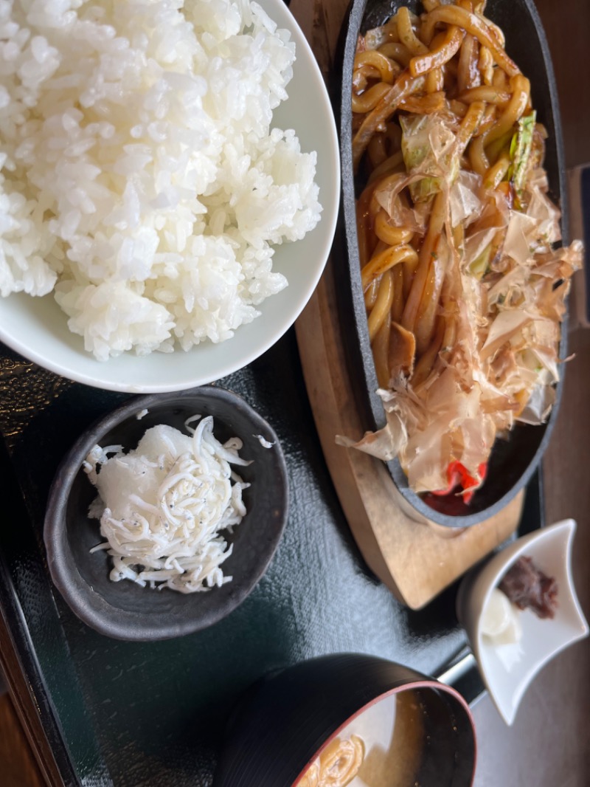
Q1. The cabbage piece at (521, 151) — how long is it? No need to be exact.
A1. 4 cm.

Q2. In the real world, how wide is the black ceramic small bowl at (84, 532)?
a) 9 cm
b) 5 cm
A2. a)

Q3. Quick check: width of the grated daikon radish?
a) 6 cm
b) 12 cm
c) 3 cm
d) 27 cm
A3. a)

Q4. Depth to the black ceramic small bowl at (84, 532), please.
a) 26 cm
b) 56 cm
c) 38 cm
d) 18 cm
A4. a)

